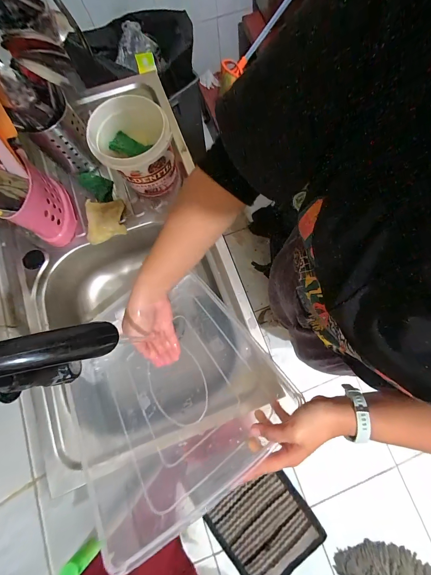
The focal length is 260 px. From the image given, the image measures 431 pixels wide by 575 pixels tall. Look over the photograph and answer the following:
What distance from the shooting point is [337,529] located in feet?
3.376

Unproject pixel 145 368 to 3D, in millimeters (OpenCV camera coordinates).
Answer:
(-119, 141, 507)

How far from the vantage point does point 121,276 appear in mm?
631

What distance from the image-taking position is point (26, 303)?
1.721 ft

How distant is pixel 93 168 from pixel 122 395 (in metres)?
0.450

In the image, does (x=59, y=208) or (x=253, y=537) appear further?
(x=253, y=537)

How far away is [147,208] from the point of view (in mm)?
553

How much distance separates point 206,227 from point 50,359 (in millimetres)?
208

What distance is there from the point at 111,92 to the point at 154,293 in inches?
20.40

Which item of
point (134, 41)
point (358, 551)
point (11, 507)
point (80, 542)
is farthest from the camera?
point (358, 551)

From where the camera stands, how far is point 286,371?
3.736 ft

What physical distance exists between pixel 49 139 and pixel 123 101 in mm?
142

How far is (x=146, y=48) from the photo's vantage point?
89.2cm

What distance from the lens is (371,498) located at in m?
1.063

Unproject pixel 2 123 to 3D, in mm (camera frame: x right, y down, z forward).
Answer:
(-269, -216, 373)

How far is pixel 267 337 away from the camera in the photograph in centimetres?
117.1

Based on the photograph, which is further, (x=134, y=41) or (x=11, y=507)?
(x=134, y=41)

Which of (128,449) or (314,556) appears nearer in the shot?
(128,449)

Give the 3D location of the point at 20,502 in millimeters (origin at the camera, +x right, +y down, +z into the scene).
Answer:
(-266, 298, 427)

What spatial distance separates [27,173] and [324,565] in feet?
5.047

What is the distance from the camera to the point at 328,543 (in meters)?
1.019

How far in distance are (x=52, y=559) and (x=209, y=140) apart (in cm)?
163.1

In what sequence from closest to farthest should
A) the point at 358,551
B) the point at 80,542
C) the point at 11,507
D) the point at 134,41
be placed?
the point at 11,507 < the point at 80,542 < the point at 134,41 < the point at 358,551
